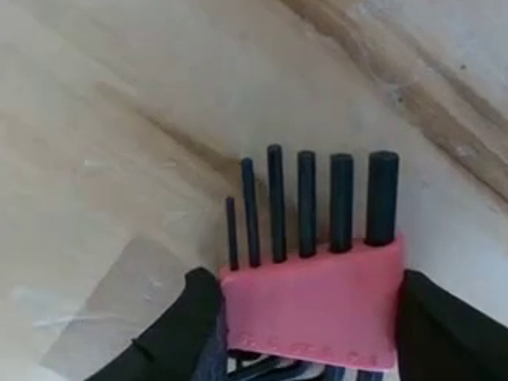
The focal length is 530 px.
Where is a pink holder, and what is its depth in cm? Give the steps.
Pixel: (311, 306)
Edges: (311, 258), (323, 362)
Size in the image = √((323 - 311)² + (362 - 258)²) = 105 px
True size ≈ 2.1 cm
Distance from the camera = focal length × true size / size in the image = 530 × 2.1 / 105 = 10.6 cm
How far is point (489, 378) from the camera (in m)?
0.07
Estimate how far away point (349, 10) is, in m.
0.09
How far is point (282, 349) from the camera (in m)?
0.10
